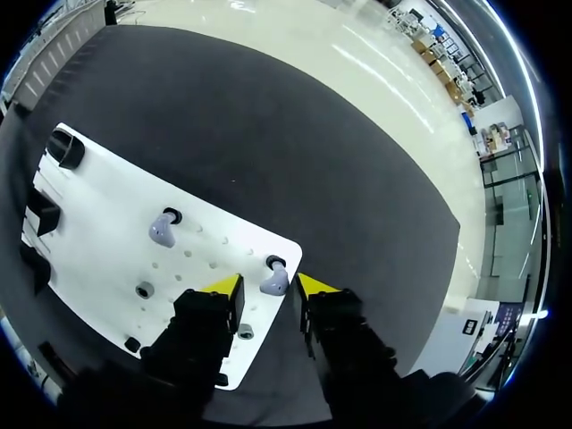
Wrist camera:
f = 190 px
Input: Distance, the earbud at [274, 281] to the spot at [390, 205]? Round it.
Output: 16 centimeters
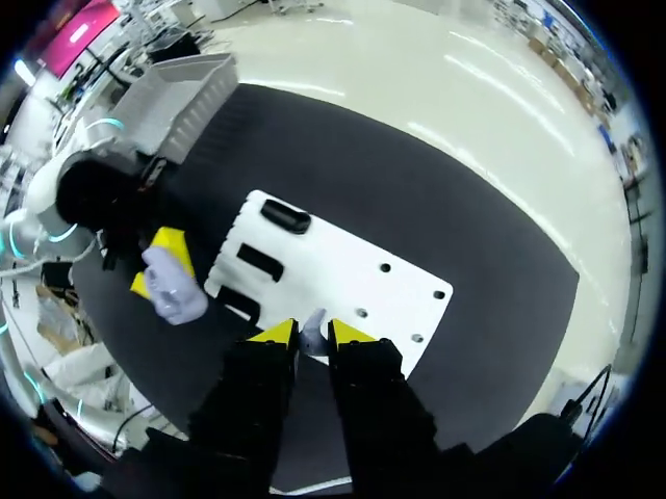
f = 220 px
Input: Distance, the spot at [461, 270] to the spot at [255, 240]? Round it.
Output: 27 centimeters
